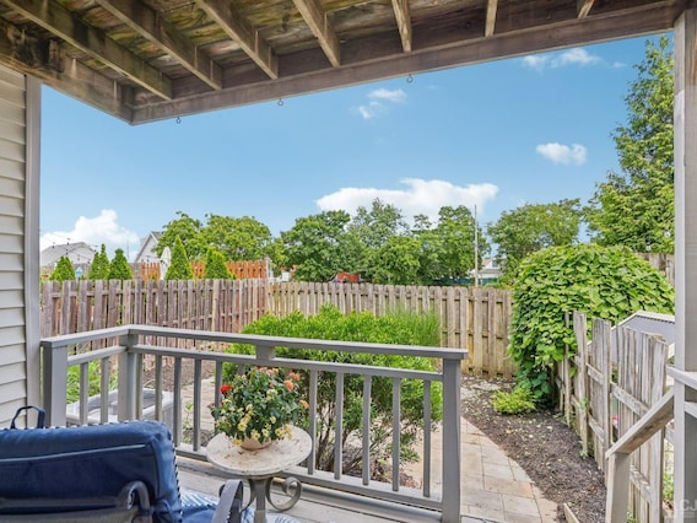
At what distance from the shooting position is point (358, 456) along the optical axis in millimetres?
2928

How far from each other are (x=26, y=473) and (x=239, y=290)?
621cm

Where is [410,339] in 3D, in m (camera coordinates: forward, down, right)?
(3.26, 0.63, 0.50)

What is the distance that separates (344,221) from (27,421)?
1039 centimetres

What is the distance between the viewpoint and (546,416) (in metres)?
3.93

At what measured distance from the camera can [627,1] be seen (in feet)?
5.21

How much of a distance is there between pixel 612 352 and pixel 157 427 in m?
3.01

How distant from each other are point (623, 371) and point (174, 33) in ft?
10.7

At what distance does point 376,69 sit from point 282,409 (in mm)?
1675

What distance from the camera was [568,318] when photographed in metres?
3.93

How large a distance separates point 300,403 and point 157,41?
1840mm

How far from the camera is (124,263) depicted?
6066 millimetres

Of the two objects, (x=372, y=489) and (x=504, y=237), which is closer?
(x=372, y=489)

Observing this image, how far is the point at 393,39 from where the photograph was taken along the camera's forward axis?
1.92 metres

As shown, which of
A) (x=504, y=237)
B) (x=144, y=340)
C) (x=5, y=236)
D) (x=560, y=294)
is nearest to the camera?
(x=5, y=236)

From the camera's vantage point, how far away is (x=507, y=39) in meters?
1.79

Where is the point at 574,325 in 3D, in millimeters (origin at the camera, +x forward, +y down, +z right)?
(3707, 588, 2062)

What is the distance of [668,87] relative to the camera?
10.6 m

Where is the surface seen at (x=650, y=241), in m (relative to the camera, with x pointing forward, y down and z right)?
(10.51, -0.52, 7.78)

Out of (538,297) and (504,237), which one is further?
(504,237)

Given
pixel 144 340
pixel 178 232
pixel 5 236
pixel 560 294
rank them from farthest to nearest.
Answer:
1. pixel 178 232
2. pixel 144 340
3. pixel 560 294
4. pixel 5 236

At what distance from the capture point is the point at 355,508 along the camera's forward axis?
199cm

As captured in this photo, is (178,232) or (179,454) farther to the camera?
(178,232)
